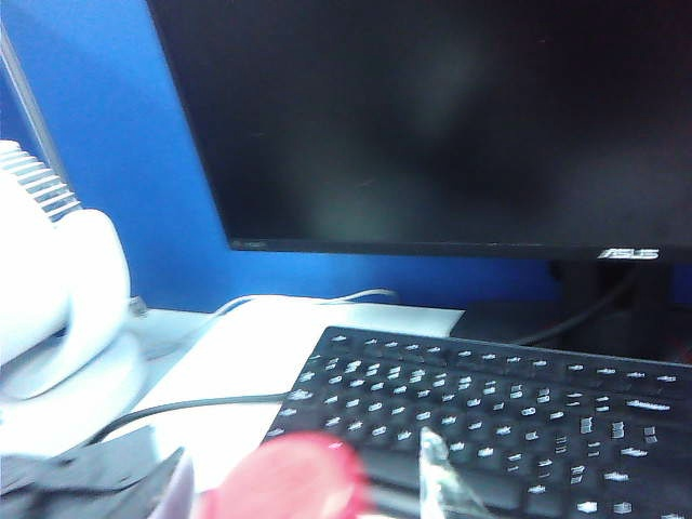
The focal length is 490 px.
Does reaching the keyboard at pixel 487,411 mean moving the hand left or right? right
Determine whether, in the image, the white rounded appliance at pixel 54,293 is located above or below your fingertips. above
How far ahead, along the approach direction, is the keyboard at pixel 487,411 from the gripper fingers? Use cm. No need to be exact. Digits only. 19
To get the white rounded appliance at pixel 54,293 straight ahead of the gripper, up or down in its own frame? down
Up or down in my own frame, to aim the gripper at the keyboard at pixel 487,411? down
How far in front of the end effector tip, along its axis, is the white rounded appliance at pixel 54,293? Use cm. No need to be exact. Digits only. 30
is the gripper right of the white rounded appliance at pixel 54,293 yes
